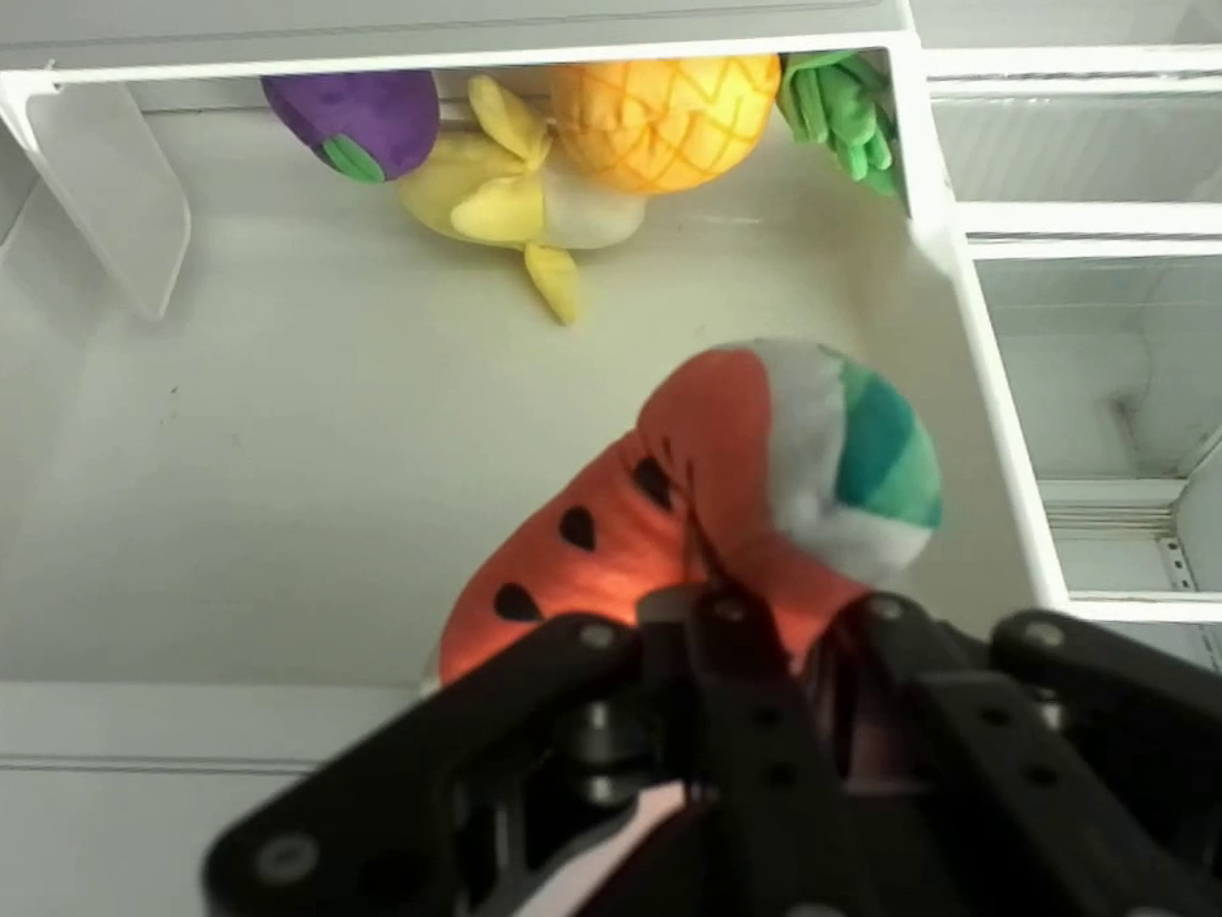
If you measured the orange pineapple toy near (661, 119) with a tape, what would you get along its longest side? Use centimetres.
~8.8 centimeters

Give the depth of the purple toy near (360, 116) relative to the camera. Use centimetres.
~41.2 centimeters

